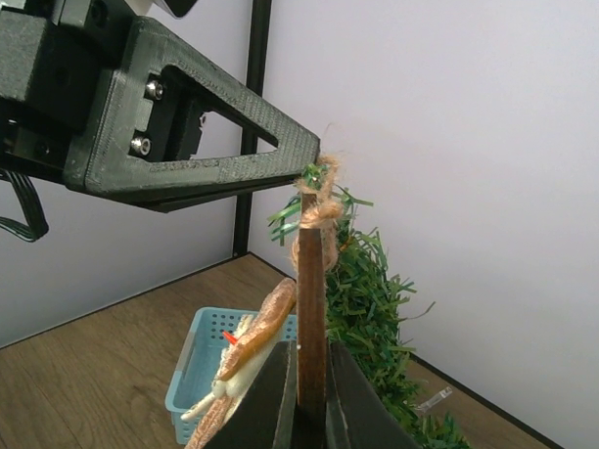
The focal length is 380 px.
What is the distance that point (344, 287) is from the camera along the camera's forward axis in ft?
0.496

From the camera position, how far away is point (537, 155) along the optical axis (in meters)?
0.557

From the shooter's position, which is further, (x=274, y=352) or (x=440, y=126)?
(x=440, y=126)

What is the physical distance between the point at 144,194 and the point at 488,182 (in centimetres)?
59.6

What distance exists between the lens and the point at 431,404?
633 millimetres

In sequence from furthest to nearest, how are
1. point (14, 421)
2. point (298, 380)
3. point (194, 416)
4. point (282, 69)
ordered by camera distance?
1. point (282, 69)
2. point (14, 421)
3. point (194, 416)
4. point (298, 380)

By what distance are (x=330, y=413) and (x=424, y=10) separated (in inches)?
27.43

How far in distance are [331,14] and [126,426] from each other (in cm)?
78.0

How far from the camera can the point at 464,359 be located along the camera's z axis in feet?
2.328

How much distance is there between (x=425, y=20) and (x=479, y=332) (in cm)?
54.4

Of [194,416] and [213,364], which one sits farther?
[213,364]

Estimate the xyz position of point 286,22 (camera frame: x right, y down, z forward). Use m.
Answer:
(-0.028, -0.424, 0.799)

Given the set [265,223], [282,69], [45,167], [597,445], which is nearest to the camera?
[45,167]

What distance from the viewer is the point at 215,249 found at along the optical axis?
3.362 ft

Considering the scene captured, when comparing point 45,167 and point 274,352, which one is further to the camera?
point 45,167

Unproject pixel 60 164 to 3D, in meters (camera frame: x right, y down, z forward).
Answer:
(-0.087, -0.022, 0.139)

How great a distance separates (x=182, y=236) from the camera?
0.922 m

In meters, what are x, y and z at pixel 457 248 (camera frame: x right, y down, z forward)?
(0.279, 0.043, 0.670)

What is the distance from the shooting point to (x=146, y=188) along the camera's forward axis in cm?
13.7

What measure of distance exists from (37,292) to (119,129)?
732mm

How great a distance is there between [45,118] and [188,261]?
875 millimetres

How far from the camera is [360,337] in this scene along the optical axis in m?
0.148

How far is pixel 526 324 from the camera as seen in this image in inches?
24.49
